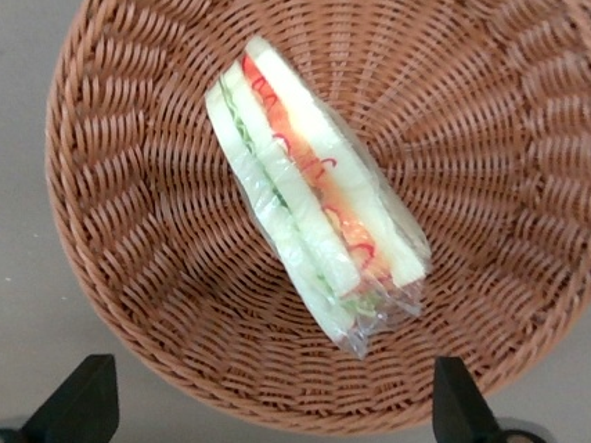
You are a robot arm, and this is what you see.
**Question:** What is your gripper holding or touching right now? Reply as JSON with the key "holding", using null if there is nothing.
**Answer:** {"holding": null}

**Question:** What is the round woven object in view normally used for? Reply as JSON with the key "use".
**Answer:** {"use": "holding or carrying items"}

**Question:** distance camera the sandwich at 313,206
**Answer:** approximately 22.2 cm

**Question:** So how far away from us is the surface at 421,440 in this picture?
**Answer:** approximately 37.0 cm

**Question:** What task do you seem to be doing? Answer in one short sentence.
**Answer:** I seem to be either about to pick up a wrapped sandwich from a basket or to have just placed it there.

